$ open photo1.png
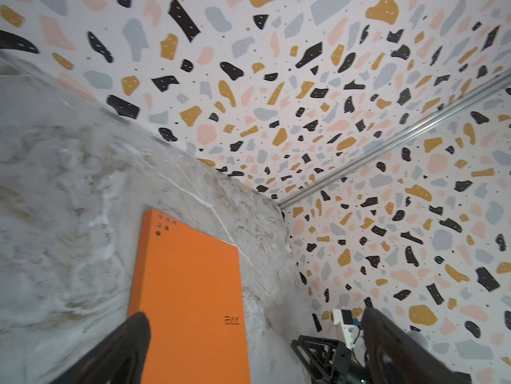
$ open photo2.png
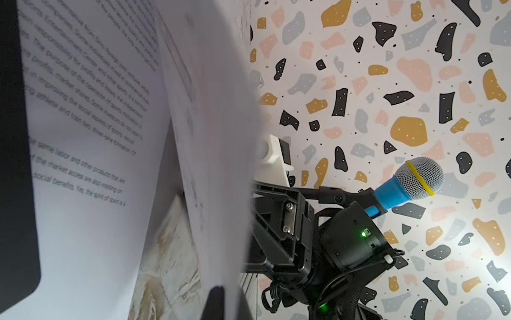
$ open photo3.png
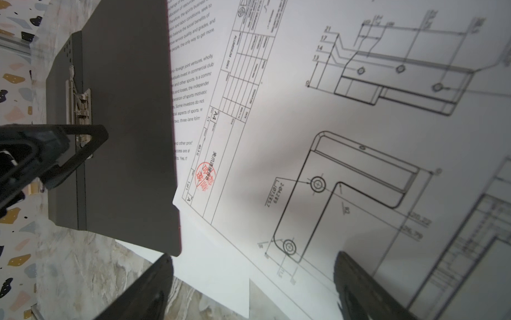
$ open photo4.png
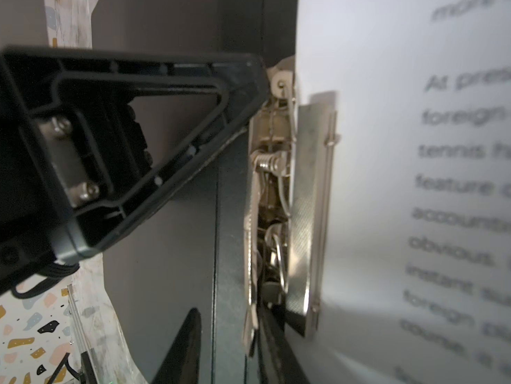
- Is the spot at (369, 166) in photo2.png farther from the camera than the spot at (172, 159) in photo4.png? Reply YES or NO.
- YES
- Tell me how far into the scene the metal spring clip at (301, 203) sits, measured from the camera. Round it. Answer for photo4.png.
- 3 inches
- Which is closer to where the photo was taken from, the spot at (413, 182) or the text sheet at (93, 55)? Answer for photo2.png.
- the text sheet at (93, 55)
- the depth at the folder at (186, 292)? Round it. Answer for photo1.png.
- 14 inches
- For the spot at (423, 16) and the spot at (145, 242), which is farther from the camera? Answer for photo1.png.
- the spot at (423, 16)
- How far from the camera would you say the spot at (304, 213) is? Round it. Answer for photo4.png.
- 3 inches
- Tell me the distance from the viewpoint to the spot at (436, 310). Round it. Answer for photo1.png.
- 24 inches
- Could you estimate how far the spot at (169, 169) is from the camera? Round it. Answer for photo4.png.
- 3 inches
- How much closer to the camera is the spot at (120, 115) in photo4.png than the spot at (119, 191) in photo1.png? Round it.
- 10 inches
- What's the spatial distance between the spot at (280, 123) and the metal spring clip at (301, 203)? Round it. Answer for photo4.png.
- 1 inch
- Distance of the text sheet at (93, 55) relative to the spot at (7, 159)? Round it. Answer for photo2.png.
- 3 inches
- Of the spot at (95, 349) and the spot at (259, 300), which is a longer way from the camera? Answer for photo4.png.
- the spot at (95, 349)
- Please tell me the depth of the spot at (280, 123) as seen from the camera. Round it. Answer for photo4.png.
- 3 inches
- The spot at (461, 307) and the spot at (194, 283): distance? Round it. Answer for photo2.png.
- 23 inches
